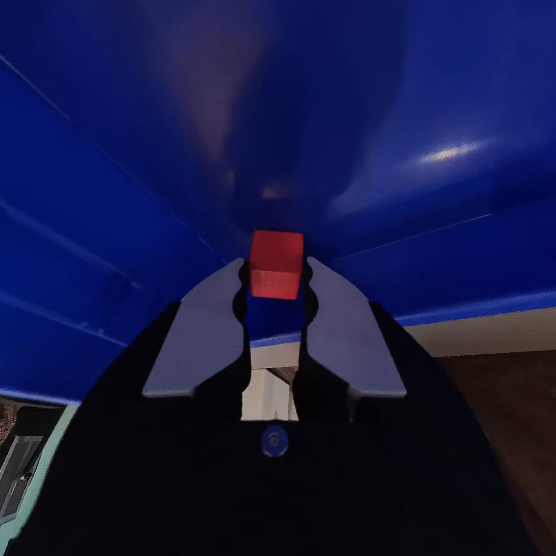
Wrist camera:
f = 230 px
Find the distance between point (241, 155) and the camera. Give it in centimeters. 11.0 cm
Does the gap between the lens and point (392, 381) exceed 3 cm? yes
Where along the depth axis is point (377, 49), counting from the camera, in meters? 0.079 m
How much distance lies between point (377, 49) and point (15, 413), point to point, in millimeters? 2156 mm
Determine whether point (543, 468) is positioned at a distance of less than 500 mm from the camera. yes
